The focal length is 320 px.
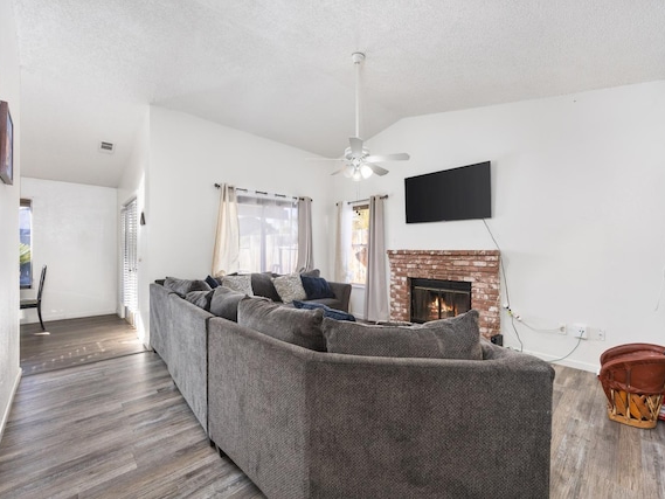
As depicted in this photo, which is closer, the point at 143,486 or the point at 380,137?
the point at 143,486

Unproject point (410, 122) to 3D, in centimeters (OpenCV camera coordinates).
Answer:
(119, -193, 474)

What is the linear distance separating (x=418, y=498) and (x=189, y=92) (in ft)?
13.9

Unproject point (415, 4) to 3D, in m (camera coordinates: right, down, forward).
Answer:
(0.61, -1.81, 2.30)

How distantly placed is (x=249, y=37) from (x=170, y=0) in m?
0.64

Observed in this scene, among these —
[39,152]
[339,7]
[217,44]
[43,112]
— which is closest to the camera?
[339,7]

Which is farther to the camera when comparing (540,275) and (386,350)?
(540,275)

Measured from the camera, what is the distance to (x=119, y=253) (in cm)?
600

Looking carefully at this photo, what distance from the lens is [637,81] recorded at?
283 centimetres

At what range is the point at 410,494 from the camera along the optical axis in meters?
1.25

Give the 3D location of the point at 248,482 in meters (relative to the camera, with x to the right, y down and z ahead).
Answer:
(-0.45, 1.24, 1.70)

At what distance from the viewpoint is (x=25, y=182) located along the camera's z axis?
525cm

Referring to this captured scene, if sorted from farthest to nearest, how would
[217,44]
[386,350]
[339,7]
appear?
1. [217,44]
2. [339,7]
3. [386,350]

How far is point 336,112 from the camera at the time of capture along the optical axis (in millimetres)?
4480

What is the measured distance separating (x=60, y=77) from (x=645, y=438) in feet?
19.4

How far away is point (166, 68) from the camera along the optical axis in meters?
3.26

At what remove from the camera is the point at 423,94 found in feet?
12.4

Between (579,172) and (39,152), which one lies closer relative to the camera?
(579,172)

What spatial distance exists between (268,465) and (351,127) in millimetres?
4604

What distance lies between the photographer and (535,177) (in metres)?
3.46

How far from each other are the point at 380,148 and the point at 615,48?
10.5 ft

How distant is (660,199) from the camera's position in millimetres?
2756

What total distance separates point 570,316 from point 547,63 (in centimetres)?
249
